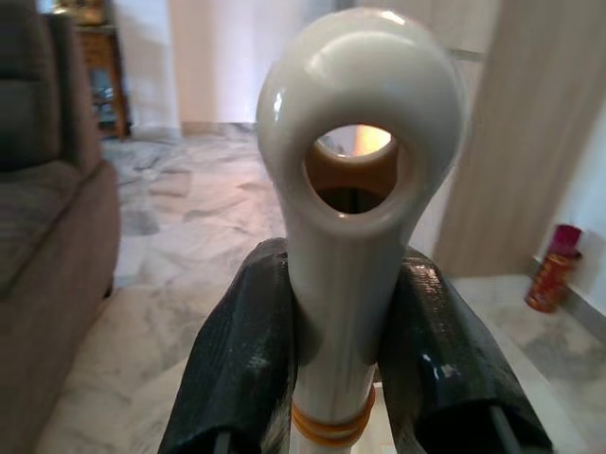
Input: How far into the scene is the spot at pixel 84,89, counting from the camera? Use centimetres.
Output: I'd estimate 95.3 cm.
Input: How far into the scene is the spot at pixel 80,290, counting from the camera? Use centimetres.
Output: I'd estimate 88.4 cm.
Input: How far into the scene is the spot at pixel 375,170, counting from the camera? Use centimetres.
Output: I'd estimate 6.7 cm.
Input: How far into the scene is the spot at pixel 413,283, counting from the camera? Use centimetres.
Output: I'd estimate 7.7 cm.
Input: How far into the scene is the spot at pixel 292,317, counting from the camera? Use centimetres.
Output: I'd estimate 6.9 cm.
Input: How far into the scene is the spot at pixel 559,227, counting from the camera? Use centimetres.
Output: I'd estimate 124.1 cm.
